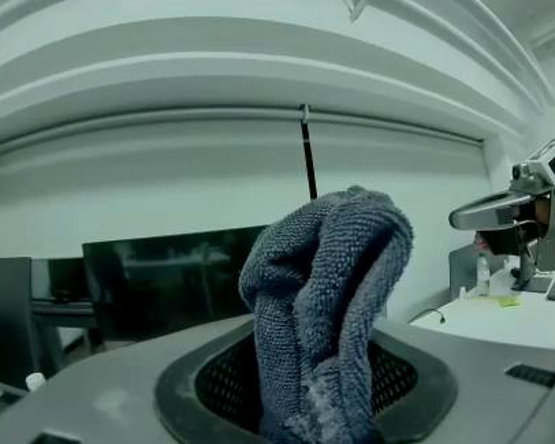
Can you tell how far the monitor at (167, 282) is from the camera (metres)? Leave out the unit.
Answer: 0.378
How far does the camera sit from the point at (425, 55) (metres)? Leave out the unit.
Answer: 0.774
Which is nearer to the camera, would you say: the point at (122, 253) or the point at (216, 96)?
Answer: point at (122, 253)
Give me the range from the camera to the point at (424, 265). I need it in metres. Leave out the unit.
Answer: 1.016
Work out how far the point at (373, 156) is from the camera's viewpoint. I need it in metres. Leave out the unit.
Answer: 1.001
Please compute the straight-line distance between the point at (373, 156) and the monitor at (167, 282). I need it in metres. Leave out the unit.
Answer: 1.067
